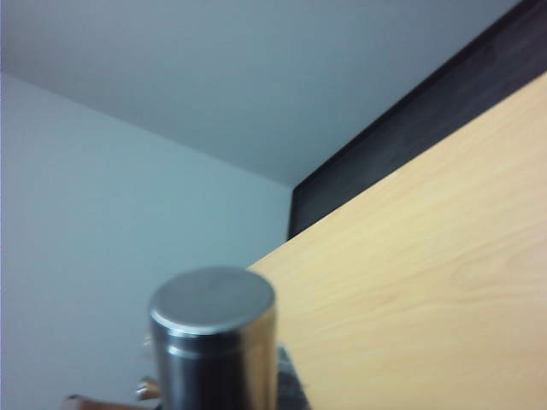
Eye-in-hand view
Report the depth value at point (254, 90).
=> 172.8 cm
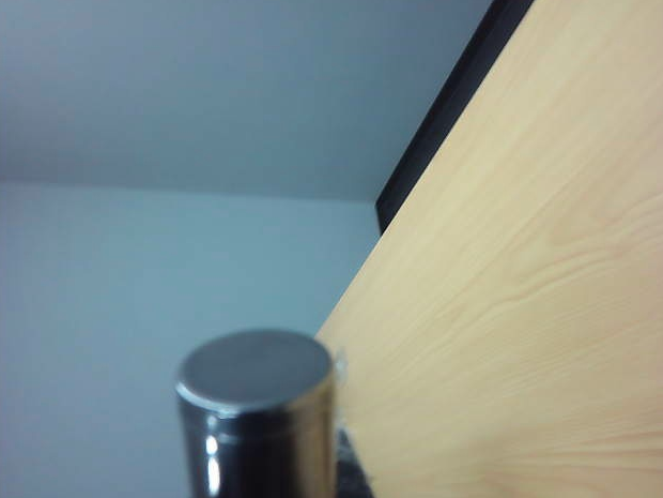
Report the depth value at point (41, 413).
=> 146.3 cm
